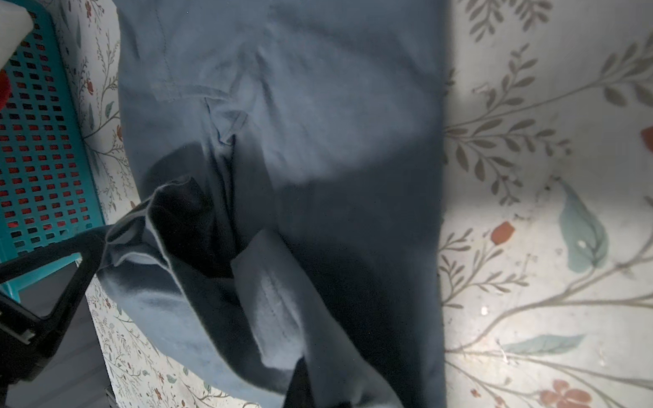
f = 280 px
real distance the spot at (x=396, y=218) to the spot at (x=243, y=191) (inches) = 3.9
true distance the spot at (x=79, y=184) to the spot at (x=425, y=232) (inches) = 16.7
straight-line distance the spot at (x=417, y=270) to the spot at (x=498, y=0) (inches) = 4.0
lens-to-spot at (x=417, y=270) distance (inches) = 5.2
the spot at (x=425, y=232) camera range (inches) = 5.1
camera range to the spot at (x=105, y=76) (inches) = 11.4
